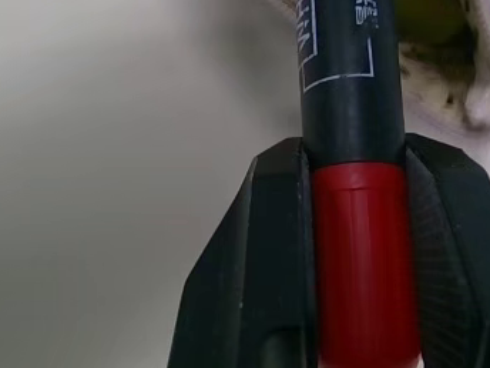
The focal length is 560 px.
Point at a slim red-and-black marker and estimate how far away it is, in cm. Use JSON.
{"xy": [346, 12], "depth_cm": 9.8}
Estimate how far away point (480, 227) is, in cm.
6.8
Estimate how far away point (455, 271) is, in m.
0.063
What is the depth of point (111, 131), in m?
0.164
